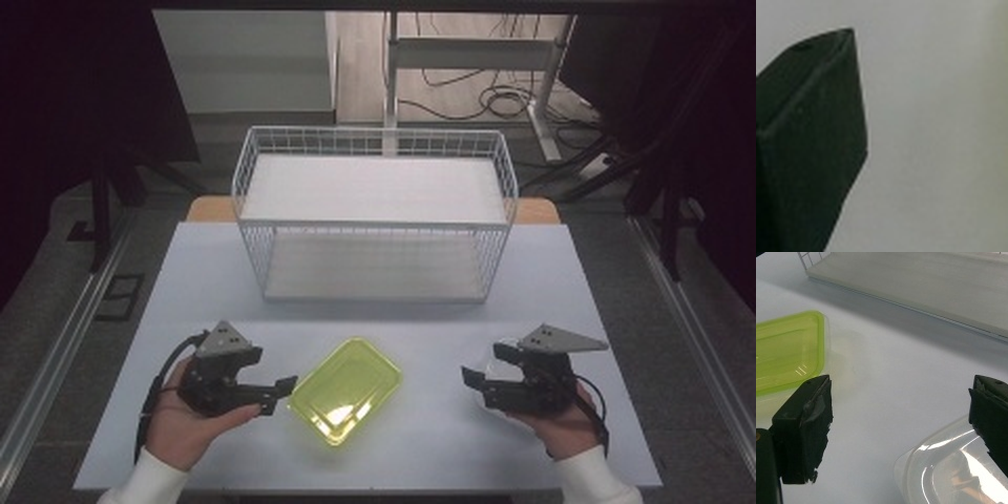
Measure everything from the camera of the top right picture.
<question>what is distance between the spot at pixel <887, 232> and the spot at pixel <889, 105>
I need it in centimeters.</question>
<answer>It comes to 4.9 cm.</answer>
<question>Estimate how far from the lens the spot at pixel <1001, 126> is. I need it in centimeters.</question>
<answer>It's roughly 21.8 cm from the lens.</answer>
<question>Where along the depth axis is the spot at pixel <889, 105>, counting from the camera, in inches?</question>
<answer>I'd estimate 8.9 in.</answer>
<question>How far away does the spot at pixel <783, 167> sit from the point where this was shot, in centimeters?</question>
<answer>About 8.0 cm from the camera.</answer>
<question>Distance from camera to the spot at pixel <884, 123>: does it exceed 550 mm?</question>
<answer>no</answer>
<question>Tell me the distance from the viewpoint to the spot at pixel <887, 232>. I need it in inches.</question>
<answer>That's 8.1 in.</answer>
